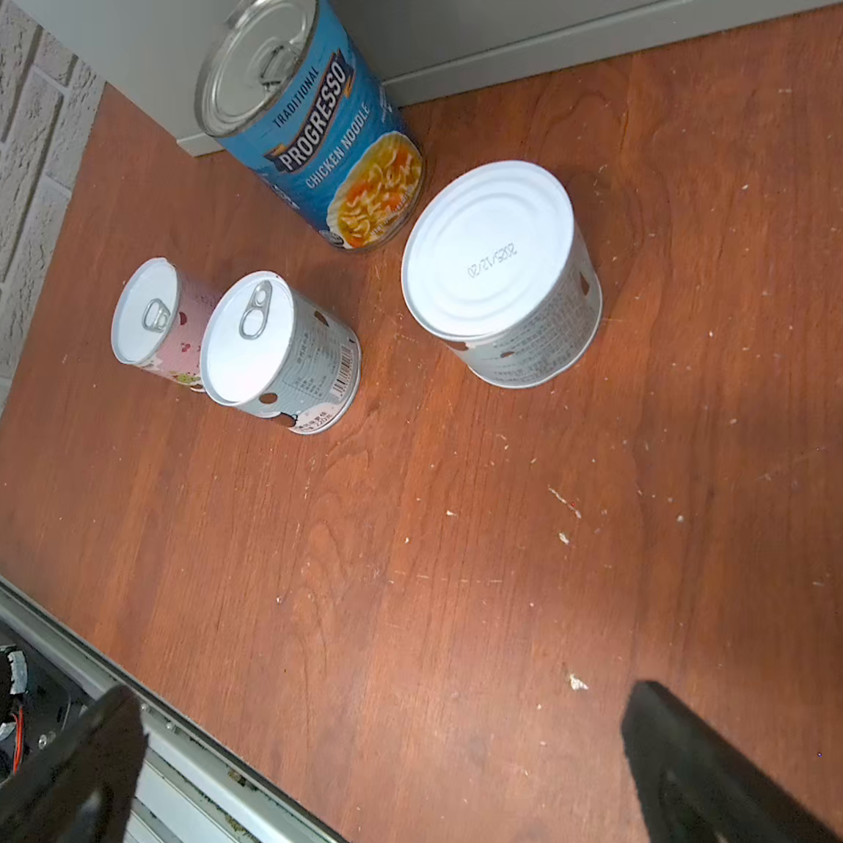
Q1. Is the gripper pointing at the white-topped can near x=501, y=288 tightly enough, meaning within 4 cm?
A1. No.

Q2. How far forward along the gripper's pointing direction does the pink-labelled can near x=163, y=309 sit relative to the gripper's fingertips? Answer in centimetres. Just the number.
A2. 27.4

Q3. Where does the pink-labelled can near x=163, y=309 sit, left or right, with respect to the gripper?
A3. left

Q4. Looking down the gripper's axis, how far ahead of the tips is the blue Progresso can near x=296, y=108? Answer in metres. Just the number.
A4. 0.214

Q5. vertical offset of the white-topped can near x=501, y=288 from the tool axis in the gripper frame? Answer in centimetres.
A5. up by 4.5

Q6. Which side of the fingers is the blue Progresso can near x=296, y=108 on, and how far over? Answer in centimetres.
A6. left by 3.7

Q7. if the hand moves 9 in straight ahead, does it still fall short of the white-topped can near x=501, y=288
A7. No.

